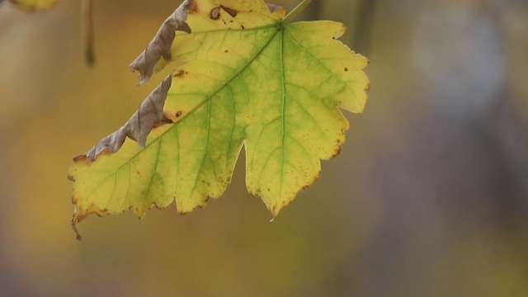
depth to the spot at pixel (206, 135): 31.7 centimetres
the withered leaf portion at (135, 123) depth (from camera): 29.4 centimetres
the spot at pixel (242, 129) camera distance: 32.3 centimetres
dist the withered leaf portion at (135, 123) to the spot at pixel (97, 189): 3.2 centimetres
